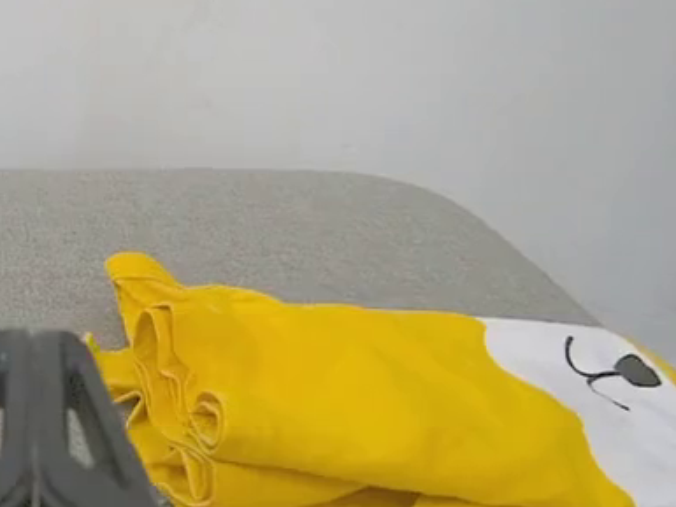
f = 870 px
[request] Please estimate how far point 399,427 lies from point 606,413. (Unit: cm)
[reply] 10.8cm
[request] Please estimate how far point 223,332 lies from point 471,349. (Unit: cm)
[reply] 10.3cm
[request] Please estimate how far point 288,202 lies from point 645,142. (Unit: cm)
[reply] 41.5cm
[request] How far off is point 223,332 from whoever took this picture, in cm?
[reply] 31.2cm
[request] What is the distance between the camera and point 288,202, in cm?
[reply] 52.3cm
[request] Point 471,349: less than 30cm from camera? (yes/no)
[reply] no
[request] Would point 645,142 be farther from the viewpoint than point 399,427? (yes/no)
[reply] yes
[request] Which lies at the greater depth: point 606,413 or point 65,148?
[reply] point 65,148
